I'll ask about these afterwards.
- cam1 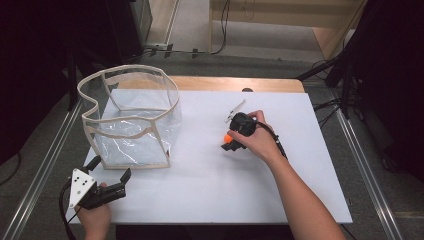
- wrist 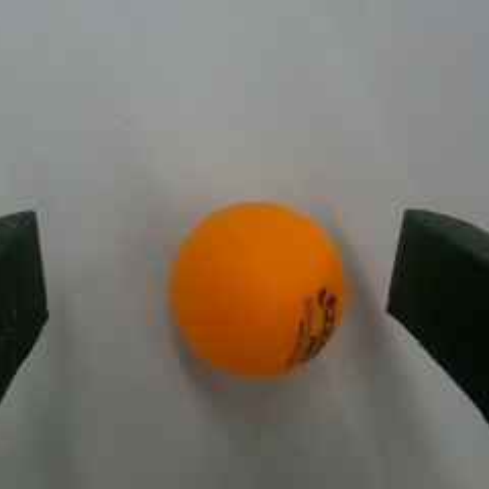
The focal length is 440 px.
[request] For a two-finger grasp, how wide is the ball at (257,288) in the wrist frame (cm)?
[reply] Around 3.8 centimeters
